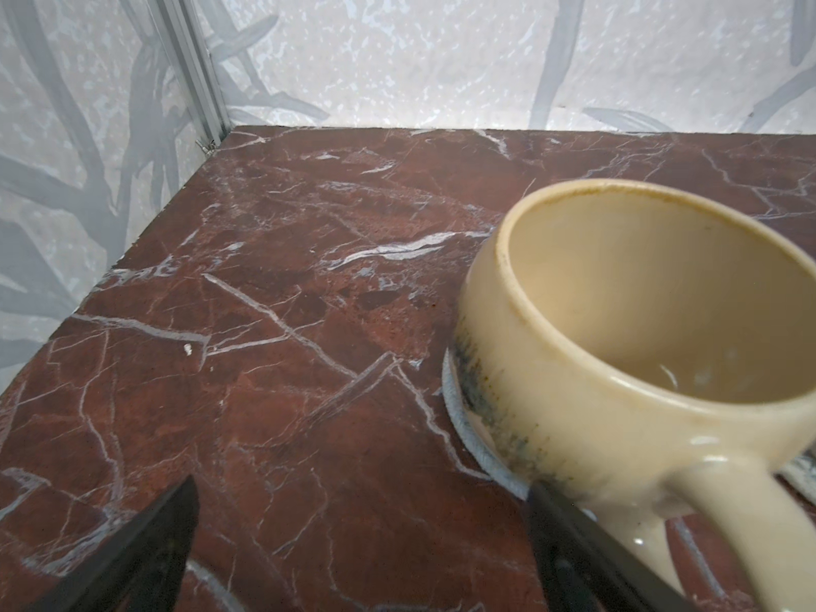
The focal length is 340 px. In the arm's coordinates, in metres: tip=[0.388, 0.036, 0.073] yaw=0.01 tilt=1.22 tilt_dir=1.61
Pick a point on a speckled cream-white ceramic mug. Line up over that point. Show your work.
Speckled cream-white ceramic mug: pixel (653, 336)
Spot straight below the gripper: (370, 553)
Gap right in the picture ≈ 0.119 m
Gap up in the picture ≈ 0.058 m
Picture right, in the arm's axes = (cos(yaw), sin(yaw)) = (cos(0.01), sin(0.01)) = (1.000, 0.010)
Picture up, in the arm's axes = (-sin(yaw), cos(yaw)) = (-0.010, 1.000)
Move = gap right · picture right + gap up · picture up = 0.119 · (1.000, 0.010) + 0.058 · (-0.010, 1.000) = (0.118, 0.059) m
New position = tip + move = (0.388, 0.036) + (0.118, 0.059) = (0.506, 0.095) m
Distance to move = √(0.118² + 0.059²) = 0.132 m
Already lined up (within 0.02 m)? 0.132 ≥ 0.02, so no
